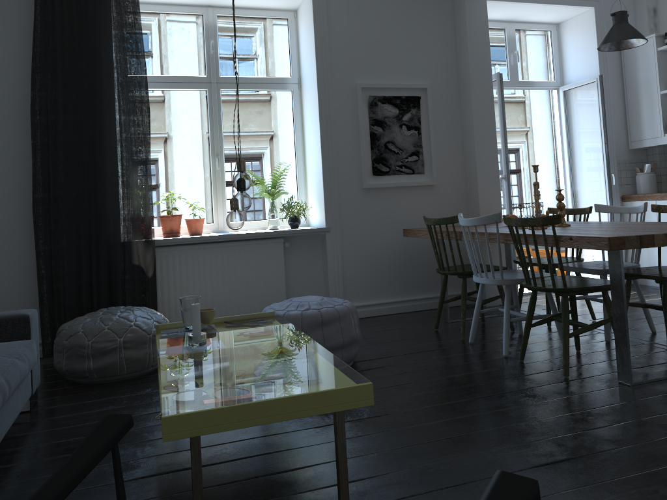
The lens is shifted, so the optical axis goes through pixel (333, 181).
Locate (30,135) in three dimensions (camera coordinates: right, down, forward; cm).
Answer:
(-216, -33, 409)

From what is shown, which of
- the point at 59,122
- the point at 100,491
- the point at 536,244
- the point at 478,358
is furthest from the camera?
the point at 59,122

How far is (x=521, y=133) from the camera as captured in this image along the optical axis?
15171mm

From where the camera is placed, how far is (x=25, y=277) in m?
4.02

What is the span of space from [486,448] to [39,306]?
315 cm

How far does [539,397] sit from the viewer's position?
2.64m

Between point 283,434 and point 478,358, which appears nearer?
point 283,434

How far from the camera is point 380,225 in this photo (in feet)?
16.0

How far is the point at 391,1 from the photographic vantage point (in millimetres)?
5034

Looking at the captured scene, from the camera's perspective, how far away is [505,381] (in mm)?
2897

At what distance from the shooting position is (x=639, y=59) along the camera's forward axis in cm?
556

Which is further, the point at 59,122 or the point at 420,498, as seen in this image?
the point at 59,122

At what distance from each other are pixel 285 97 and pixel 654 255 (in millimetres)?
3717

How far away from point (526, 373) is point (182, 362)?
6424 mm

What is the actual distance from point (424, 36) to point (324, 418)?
359 cm

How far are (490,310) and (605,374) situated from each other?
903 millimetres

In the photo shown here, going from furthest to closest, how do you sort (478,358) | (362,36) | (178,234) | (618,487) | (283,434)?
(362,36), (178,234), (478,358), (283,434), (618,487)

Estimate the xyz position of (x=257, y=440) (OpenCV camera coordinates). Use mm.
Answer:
(-308, 1051, 2327)

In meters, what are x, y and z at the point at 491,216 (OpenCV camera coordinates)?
(0.93, 0.20, 3.37)

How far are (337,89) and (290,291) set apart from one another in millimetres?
1730

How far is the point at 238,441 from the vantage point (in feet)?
7.64

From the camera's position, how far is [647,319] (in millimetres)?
3691
